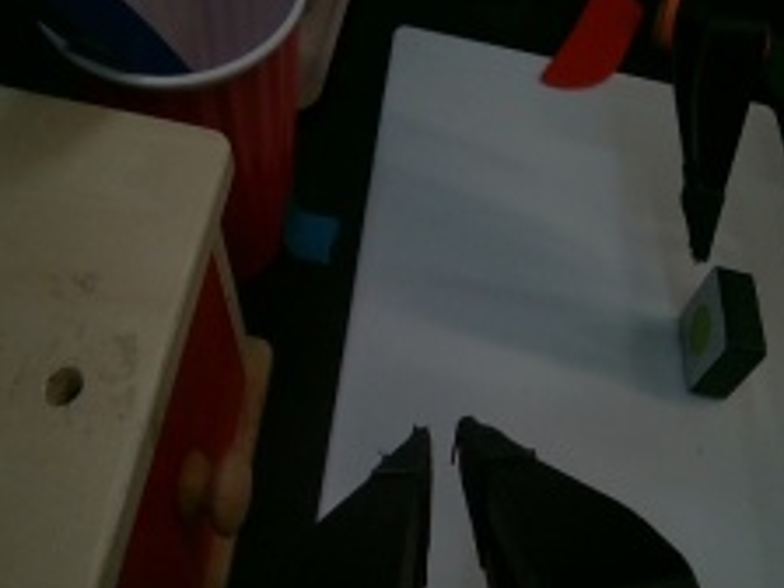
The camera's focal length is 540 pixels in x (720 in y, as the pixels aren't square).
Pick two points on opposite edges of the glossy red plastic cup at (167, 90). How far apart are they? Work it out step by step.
Actual size ≈ 7.3 cm
Edges: (90, 88), (297, 95)
Size in the image = √((297 - 90)² + (95 - 88)²) = 207 px
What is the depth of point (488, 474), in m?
0.110
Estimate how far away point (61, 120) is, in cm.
16.5
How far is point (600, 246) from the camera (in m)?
0.299
